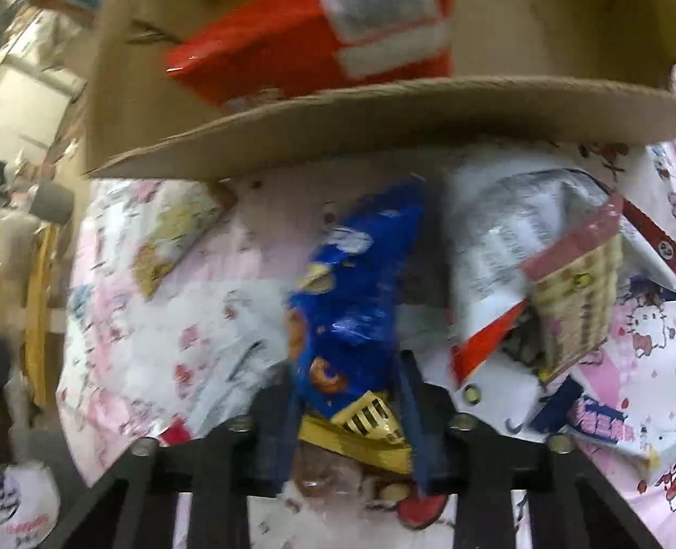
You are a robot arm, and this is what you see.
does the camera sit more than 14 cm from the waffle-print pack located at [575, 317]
No.

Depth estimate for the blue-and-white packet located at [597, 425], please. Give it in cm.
About 9.9 cm.

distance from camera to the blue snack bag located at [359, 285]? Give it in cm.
About 10.3 cm.

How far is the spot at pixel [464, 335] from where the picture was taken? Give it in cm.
About 8.6 cm.

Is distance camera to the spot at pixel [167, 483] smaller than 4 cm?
No.

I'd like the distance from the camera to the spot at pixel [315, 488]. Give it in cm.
About 14.4 cm.

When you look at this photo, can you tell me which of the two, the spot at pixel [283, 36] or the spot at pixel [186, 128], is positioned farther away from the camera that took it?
The spot at pixel [186, 128].

